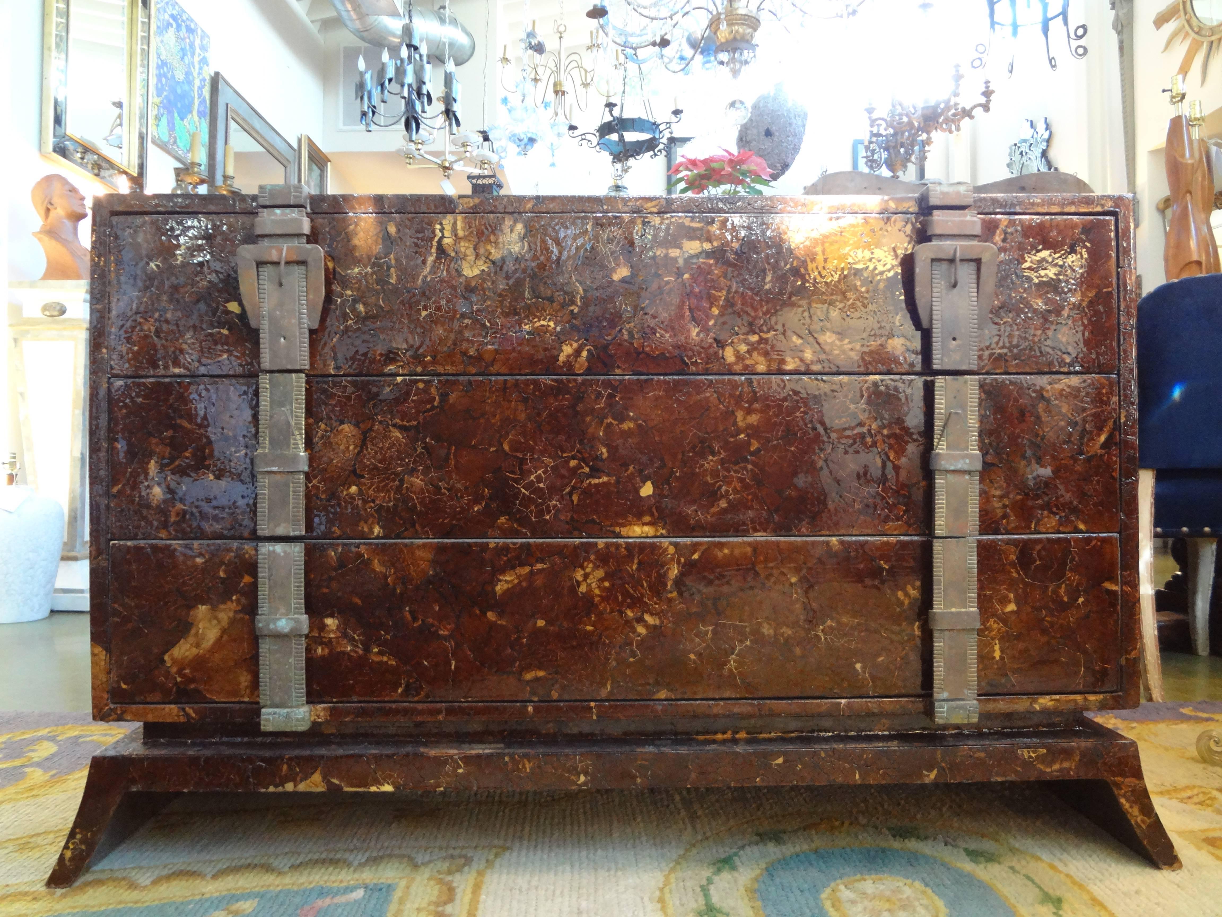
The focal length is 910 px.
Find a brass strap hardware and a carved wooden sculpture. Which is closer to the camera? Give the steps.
Brass strap hardware: at (281, 438), depth ~ 112.6 cm
Carved wooden sculpture: at (1187, 198), depth ~ 215.3 cm
Depths: 112.6 < 215.3
Answer: brass strap hardware
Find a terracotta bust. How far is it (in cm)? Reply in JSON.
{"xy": [61, 228], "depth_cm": 265.3}
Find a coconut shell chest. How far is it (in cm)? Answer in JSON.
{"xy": [617, 485], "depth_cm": 115.6}
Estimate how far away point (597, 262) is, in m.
1.150
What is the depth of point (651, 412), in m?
1.155
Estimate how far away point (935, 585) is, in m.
1.150
